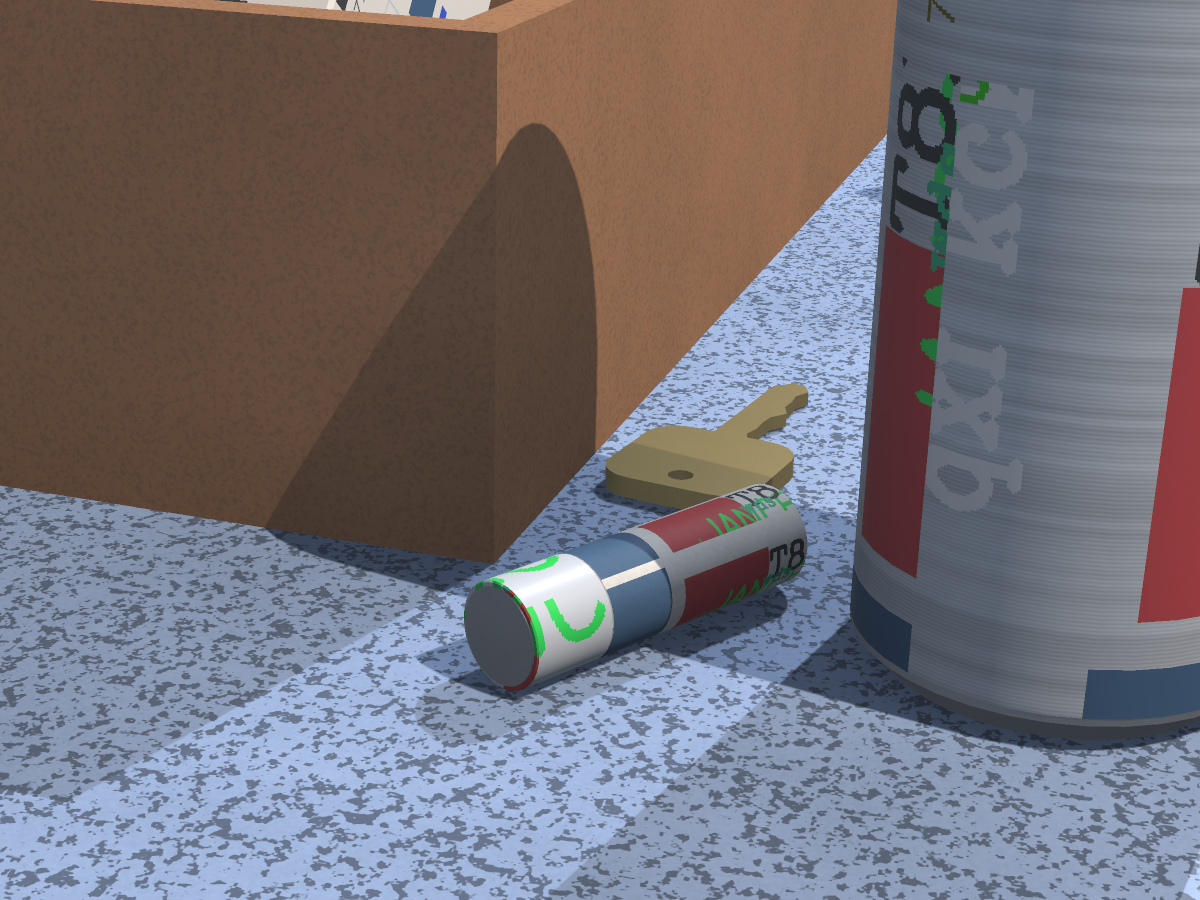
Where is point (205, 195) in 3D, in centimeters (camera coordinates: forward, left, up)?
(27.8, 5.5, 3.5)

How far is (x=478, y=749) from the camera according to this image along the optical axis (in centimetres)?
23.5

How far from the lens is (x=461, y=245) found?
0.27 metres

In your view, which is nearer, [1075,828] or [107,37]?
[1075,828]

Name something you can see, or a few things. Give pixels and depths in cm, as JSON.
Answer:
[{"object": "key", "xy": [708, 455], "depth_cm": 31.6}]

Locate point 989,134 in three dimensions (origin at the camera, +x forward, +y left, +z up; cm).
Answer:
(21.8, -4.2, 3.4)

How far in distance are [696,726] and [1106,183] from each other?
0.08 meters

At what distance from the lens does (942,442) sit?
233mm

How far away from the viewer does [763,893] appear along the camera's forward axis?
0.21 metres

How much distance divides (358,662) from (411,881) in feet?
0.17

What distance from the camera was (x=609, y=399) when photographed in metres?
0.33

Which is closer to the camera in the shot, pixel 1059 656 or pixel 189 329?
pixel 1059 656

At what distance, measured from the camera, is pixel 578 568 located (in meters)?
0.25

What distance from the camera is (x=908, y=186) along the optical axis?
23.0 centimetres

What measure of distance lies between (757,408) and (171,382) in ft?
0.33

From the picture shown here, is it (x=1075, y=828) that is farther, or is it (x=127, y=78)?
(x=127, y=78)

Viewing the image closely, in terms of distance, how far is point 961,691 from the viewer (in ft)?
0.79
